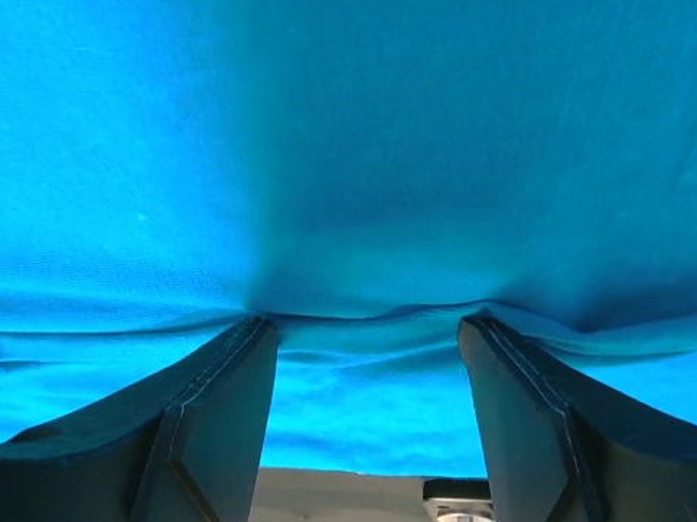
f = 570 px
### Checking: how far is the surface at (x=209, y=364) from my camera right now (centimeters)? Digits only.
10.7

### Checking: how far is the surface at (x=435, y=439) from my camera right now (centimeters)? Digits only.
21.0

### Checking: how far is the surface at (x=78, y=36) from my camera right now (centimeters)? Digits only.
8.8

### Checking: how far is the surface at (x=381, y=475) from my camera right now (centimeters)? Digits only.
26.3

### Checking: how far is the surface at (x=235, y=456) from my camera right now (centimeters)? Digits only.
11.0

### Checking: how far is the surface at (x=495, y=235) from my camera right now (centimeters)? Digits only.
11.7

